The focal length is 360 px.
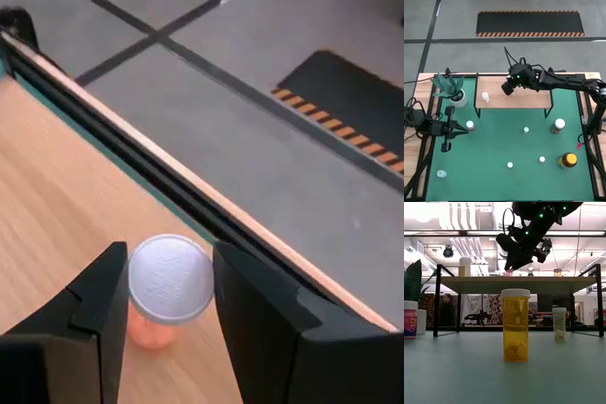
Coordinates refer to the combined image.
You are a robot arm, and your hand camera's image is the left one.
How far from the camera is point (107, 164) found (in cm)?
19.3

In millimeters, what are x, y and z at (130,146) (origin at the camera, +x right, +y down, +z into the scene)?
(-75, -58, 372)

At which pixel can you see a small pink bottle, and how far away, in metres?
(167, 290), 0.098 metres

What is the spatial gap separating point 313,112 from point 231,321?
66.08 inches

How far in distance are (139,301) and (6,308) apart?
0.09 metres

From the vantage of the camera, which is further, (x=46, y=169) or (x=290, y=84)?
(x=290, y=84)

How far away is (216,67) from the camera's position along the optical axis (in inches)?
68.15

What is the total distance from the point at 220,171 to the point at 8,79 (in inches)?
47.58

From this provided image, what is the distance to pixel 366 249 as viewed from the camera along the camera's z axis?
1.33 m

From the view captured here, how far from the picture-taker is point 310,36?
1953mm

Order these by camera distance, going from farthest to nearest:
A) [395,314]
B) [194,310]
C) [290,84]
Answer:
1. [290,84]
2. [395,314]
3. [194,310]

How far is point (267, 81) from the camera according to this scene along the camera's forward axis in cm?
172.6

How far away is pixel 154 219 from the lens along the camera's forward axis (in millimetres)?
181

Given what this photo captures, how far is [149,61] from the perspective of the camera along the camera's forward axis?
5.563ft

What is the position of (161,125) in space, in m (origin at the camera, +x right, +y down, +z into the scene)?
(-0.172, -0.316, 1.492)

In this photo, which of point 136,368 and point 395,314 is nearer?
point 136,368

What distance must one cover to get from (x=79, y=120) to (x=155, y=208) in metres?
0.25

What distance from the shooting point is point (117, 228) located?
175mm
